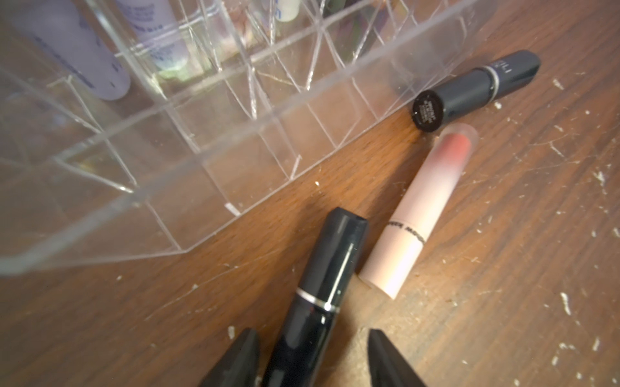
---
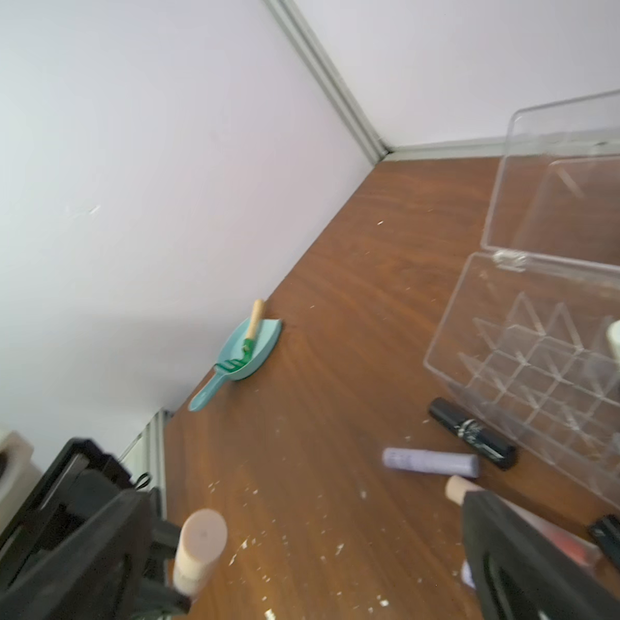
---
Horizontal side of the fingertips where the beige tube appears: left
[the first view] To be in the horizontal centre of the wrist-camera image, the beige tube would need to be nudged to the left.
